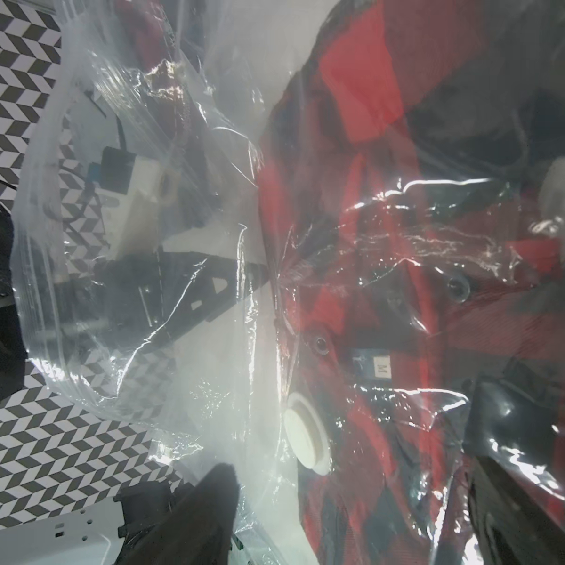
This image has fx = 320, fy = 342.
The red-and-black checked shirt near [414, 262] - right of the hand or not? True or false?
true

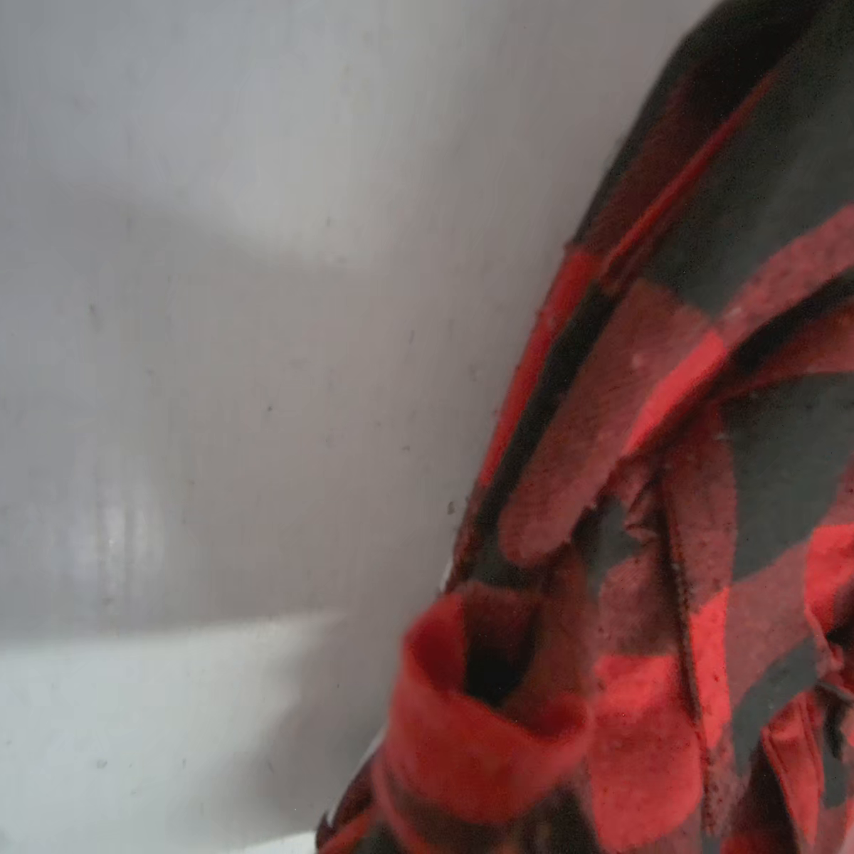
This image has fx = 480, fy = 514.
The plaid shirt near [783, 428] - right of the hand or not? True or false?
true

